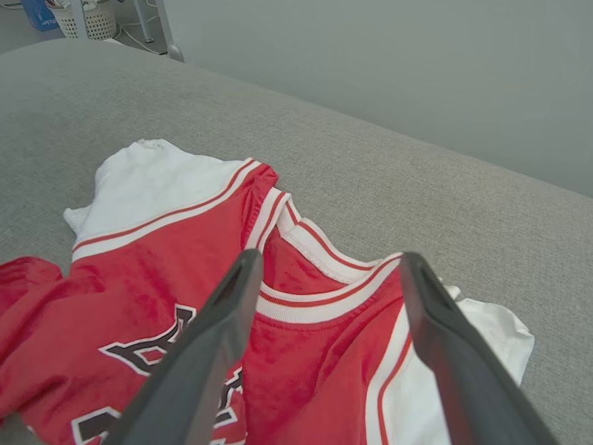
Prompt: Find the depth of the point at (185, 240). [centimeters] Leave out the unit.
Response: 26.3

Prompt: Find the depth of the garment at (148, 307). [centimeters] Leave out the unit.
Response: 23.2

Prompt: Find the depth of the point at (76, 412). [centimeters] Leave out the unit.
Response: 17.1

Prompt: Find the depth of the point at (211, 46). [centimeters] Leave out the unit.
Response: 77.7

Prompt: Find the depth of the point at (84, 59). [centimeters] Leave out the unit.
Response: 51.7

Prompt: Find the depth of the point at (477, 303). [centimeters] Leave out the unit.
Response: 23.9

